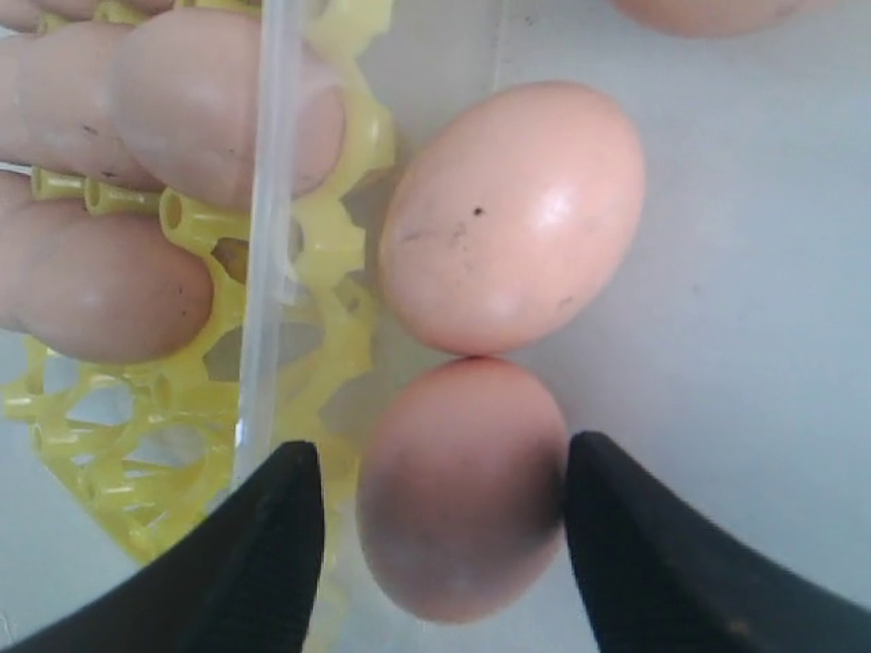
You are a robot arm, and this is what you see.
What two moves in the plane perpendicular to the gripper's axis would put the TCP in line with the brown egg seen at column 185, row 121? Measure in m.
The sideways and vertical offset from the gripper's axis to the brown egg seen at column 185, row 121 is 0.051 m left and 0.060 m up.
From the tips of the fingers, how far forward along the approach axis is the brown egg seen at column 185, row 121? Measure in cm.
Ignoring sideways offset, the brown egg seen at column 185, row 121 is ahead of the fingertips along the gripper's pointing direction by 4.0 cm.
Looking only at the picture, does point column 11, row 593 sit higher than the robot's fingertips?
No.
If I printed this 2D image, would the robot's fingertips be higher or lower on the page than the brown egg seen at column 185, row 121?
In the 2D image, the robot's fingertips appear lower than the brown egg seen at column 185, row 121.
